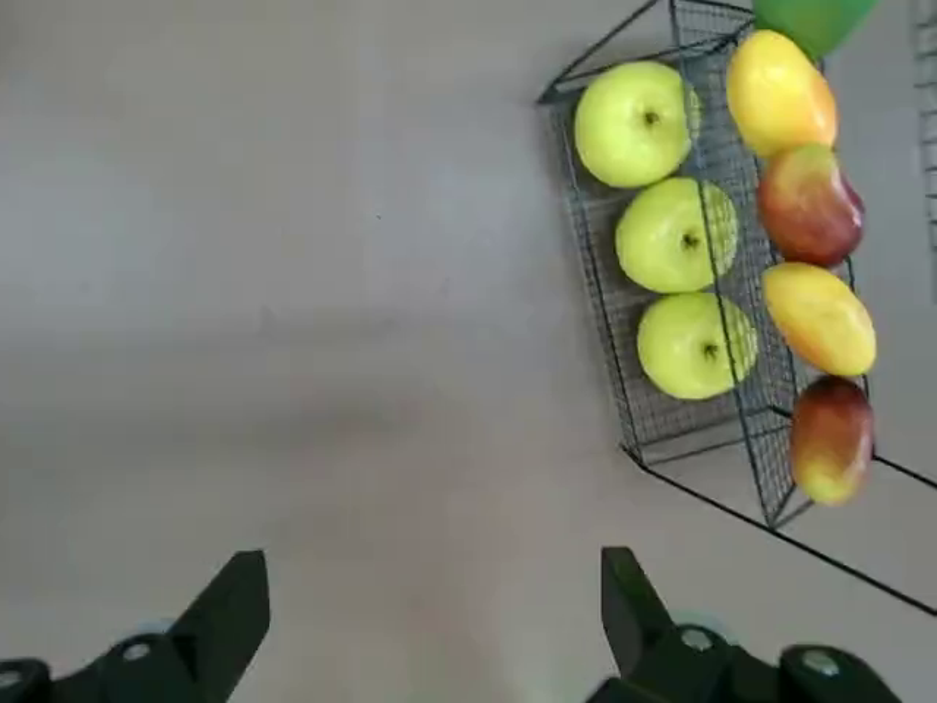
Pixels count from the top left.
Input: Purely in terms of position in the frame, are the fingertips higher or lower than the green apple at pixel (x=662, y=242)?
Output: In the frame, the fingertips appear lower than the green apple at pixel (x=662, y=242).
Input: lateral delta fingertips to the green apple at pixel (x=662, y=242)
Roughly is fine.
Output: Maybe 184 mm right.
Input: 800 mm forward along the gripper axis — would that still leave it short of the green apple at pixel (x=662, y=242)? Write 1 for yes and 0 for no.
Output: 0
